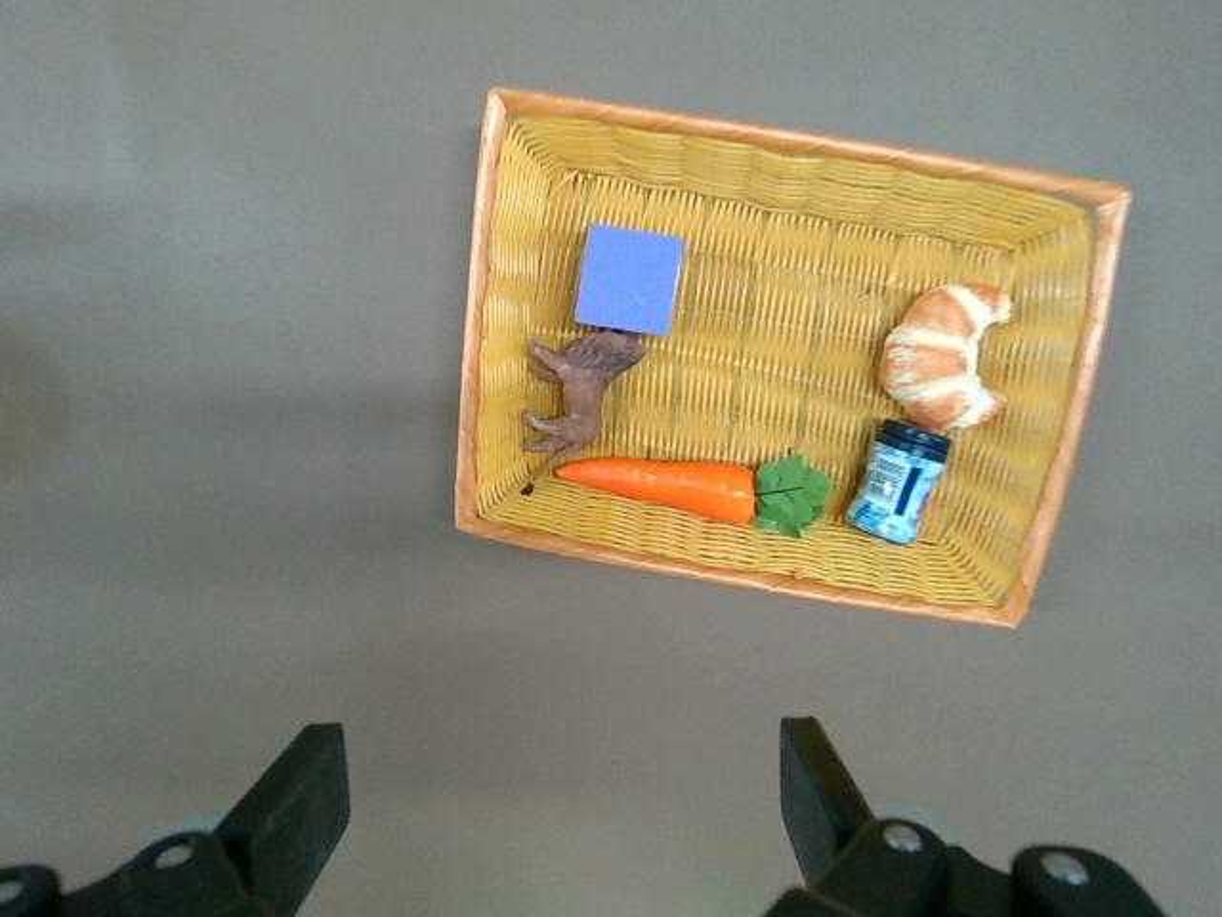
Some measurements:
Teleop here, how wide is the purple block so I can set the jaws?
(A) 28.8 cm
(B) 17.2 cm
(C) 6.1 cm
(D) 10.2 cm
C
Is the small blue jar's width under 7 cm?
(A) No
(B) Yes
B
Tell me the distance from the camera to the brown wicker basket.
(A) 50.7 cm
(B) 108.7 cm
A
How wide does the brown wicker basket measure?
(A) 25.1 cm
(B) 39.3 cm
(C) 10.3 cm
(D) 16.1 cm
B
